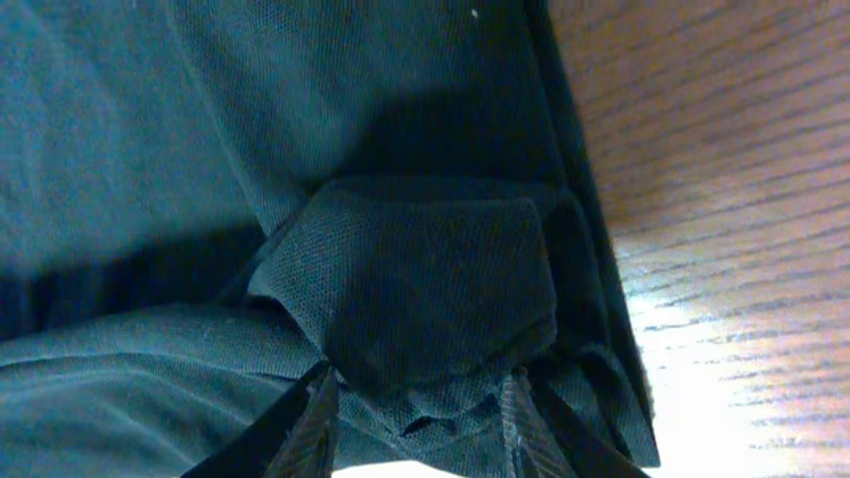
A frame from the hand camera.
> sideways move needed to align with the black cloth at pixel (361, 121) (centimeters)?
left 1.5
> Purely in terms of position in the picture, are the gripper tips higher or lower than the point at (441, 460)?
higher
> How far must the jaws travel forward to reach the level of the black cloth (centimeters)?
3.8
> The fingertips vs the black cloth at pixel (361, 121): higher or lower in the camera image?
lower
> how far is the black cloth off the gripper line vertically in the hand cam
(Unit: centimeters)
up 5.3
